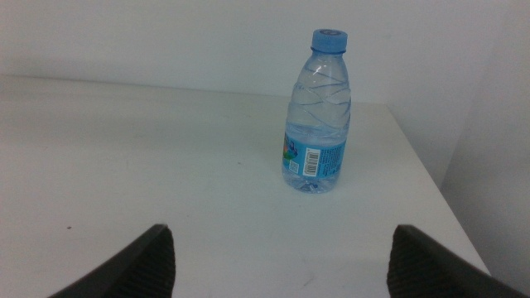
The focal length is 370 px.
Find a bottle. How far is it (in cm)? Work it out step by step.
Pixel: (317, 122)
Edges: (289, 106), (349, 116)
Apparent size = √((349 − 289)² + (116 − 106)²) = 61 px
True size ≈ 6.2 cm
Depth = focal length × true size / apparent size = 370 × 6.2 / 61 = 37.6 cm
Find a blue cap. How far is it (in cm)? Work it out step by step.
Pixel: (330, 38)
Edges: (312, 39), (346, 43)
Apparent size = √((346 − 312)² + (43 − 39)²) = 34 px
True size ≈ 3.2 cm
Depth = focal length × true size / apparent size = 370 × 3.2 / 34 = 34.8 cm
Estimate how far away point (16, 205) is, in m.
0.356
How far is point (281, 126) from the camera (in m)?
0.548
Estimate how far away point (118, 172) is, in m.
0.414
